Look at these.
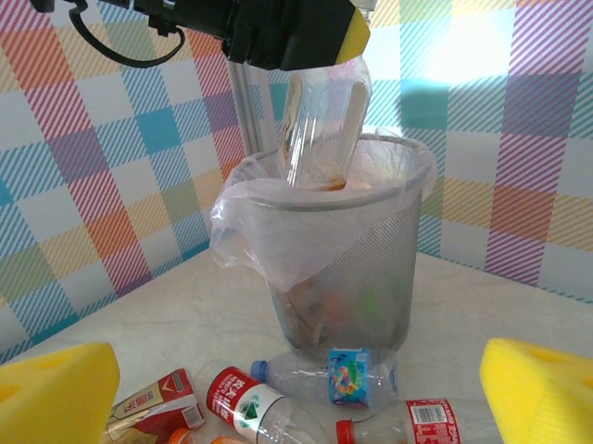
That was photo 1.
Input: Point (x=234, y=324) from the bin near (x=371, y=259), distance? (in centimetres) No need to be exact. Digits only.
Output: 33
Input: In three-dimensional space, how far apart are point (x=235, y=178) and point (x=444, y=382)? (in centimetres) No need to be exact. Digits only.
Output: 39
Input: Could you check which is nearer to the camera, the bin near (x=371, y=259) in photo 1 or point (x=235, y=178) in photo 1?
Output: bin near (x=371, y=259) in photo 1
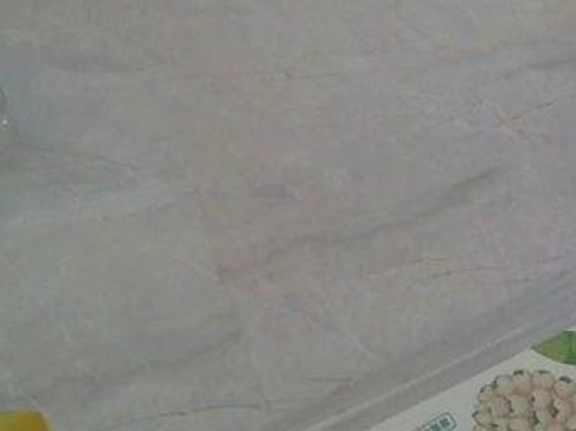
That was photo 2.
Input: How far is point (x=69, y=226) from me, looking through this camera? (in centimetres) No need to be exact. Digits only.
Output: 24
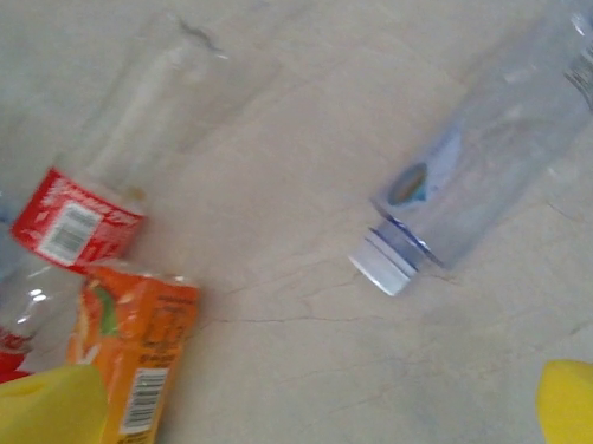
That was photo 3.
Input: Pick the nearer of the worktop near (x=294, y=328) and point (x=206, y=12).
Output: worktop near (x=294, y=328)
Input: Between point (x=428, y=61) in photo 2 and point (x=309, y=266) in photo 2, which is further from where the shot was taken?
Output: point (x=428, y=61) in photo 2
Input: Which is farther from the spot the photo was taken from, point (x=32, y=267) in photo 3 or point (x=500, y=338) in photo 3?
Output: point (x=32, y=267) in photo 3
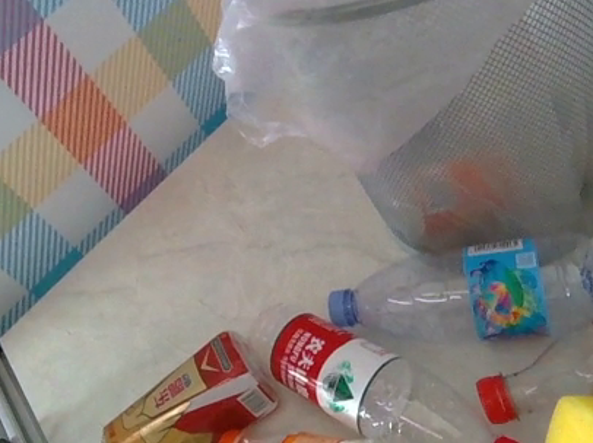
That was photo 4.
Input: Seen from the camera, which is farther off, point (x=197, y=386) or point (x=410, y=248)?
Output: point (x=410, y=248)
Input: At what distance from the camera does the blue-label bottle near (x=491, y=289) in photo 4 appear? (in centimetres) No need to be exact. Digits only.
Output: 41
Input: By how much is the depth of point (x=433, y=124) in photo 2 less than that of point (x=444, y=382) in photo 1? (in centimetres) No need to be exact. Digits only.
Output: 25
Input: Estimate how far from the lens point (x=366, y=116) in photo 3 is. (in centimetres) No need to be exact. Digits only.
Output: 29
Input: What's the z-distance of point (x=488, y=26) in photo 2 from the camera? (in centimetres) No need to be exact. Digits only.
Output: 26
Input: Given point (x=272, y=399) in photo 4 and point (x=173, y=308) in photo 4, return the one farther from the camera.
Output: point (x=173, y=308) in photo 4
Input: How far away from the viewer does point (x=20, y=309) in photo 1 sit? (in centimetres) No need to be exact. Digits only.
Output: 69
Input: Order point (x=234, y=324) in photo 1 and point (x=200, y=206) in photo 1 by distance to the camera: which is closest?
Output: point (x=234, y=324) in photo 1
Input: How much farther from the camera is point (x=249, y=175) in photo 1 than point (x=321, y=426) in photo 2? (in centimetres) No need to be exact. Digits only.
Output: 34
